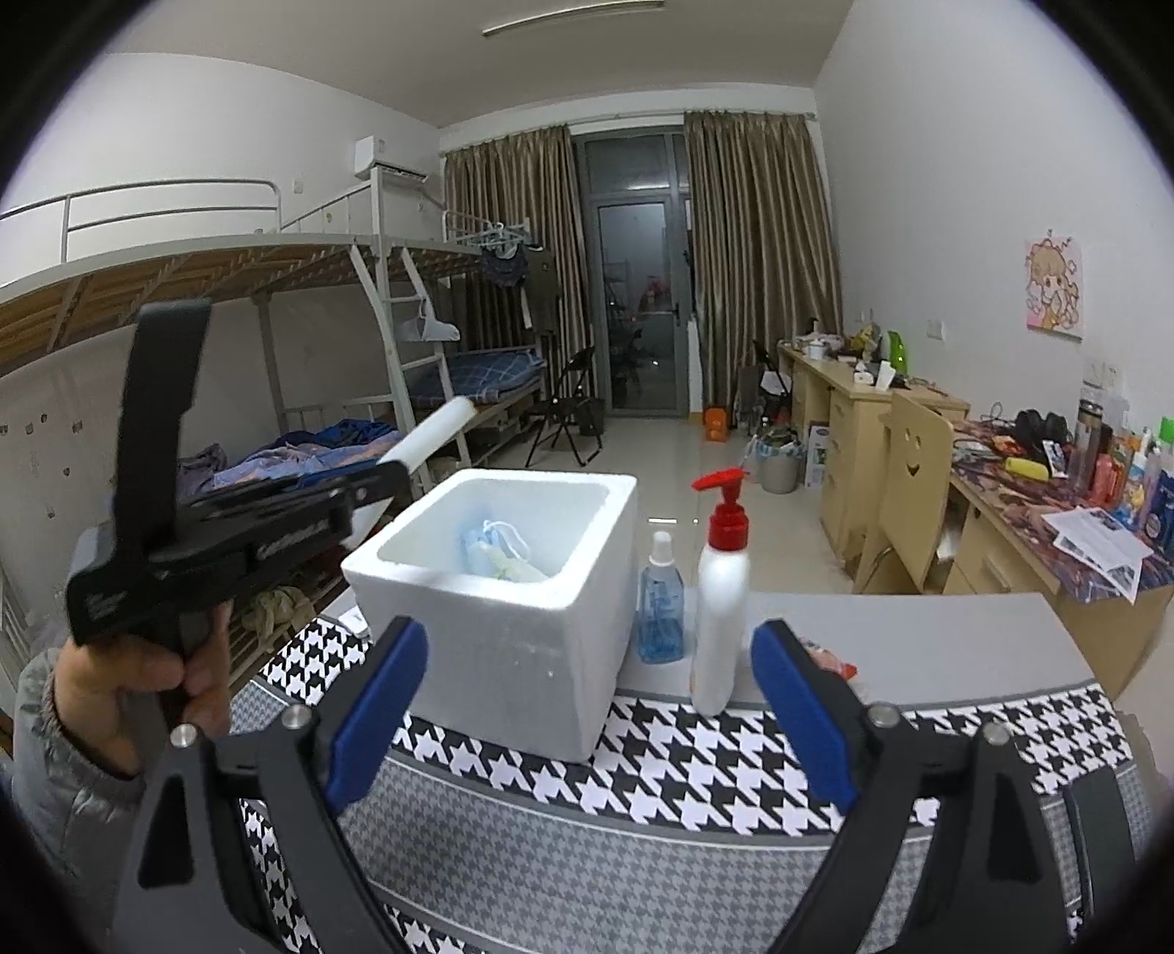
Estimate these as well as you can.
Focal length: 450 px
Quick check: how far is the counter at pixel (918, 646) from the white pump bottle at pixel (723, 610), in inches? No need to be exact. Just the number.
10
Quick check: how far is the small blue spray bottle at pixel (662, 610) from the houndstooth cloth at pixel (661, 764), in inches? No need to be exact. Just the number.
5
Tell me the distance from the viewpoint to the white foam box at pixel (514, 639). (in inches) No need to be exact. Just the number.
10
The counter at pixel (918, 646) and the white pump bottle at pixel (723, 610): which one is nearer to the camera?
white pump bottle
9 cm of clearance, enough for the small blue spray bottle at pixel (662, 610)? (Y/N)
Y.
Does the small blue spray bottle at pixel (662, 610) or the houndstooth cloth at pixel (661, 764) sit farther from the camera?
small blue spray bottle
